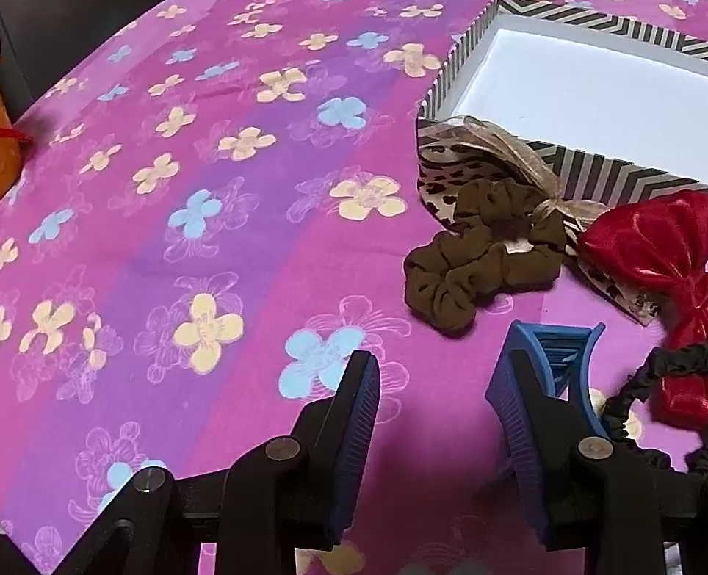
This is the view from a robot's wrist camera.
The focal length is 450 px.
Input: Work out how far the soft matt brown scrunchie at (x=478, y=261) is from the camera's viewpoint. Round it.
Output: 19 cm
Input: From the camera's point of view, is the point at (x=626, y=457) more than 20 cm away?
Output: no
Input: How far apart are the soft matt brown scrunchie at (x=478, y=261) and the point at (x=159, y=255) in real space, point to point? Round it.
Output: 18 cm
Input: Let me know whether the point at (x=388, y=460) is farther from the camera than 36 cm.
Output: no
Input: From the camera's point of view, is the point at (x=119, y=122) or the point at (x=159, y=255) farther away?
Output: the point at (x=119, y=122)
